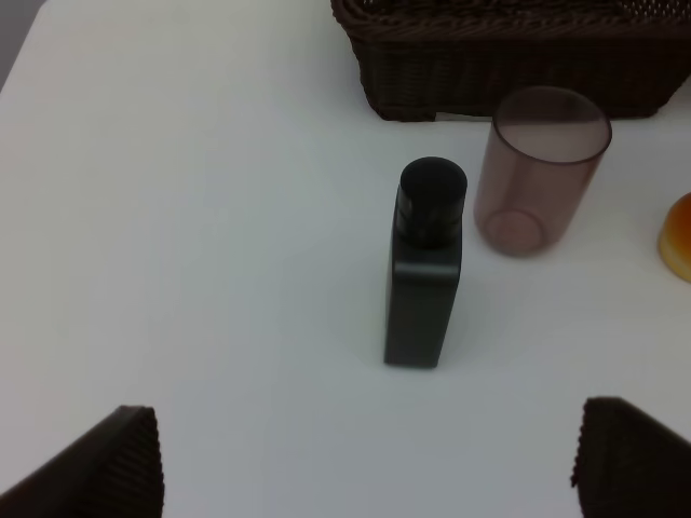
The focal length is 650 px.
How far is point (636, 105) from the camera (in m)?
0.492
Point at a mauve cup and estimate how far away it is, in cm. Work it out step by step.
Pixel: (551, 137)
Edge pixels: (492, 247), (571, 90)
Size in the image = sqrt((571 - 492)**2 + (247 - 90)**2) = 176 px
Physical size ~ 10.7 cm
Distance = focal length * physical size / size in the image = 650 * 10.7 / 176 = 39.5 cm
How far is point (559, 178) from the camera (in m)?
0.365
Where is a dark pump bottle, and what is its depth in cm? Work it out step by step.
Pixel: (425, 232)
Edge pixels: (389, 259), (460, 265)
Size in the image = sqrt((460 - 389)**2 + (265 - 259)**2) = 71 px
Physical size ~ 3.4 cm
Distance = focal length * physical size / size in the image = 650 * 3.4 / 71 = 31.1 cm
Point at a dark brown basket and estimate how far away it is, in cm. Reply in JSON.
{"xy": [433, 56], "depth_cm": 44.5}
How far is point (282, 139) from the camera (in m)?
0.497
